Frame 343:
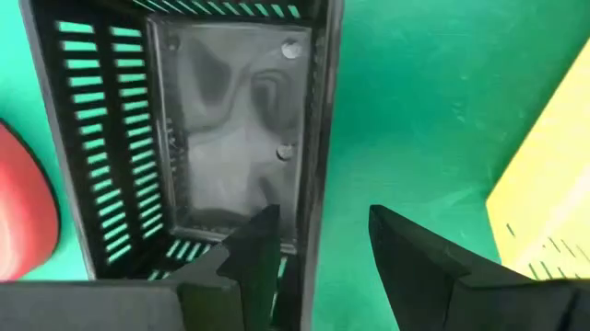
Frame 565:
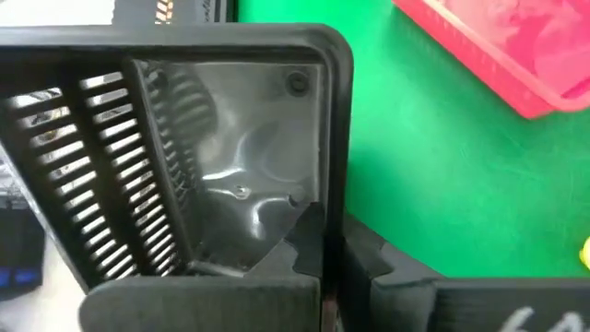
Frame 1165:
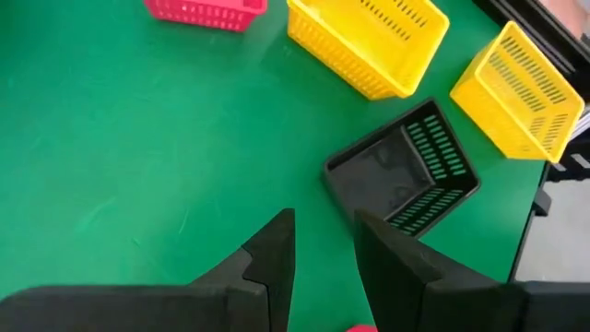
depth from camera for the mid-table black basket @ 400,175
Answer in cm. 36.0
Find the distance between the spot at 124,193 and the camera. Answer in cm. 26.8
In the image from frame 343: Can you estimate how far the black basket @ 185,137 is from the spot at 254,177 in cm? 4.7
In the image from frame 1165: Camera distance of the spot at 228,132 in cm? 30.4
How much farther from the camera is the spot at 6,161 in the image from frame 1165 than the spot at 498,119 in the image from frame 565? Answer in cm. 6.6
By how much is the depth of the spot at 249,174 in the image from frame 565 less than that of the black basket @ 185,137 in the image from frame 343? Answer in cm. 2.3
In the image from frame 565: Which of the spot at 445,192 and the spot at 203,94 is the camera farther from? spot at 445,192
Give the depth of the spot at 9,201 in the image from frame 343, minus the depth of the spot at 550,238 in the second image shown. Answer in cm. 3.4
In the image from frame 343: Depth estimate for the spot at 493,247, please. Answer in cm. 16.7
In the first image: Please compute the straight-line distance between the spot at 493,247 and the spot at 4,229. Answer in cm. 30.9
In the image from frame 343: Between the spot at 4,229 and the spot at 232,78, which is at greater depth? spot at 4,229
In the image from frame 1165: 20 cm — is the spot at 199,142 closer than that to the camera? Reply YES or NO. NO
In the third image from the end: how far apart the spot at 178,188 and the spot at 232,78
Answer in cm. 7.8
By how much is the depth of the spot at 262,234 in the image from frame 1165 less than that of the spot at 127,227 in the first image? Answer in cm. 8.0
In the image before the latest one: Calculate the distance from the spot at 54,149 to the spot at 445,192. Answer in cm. 19.8
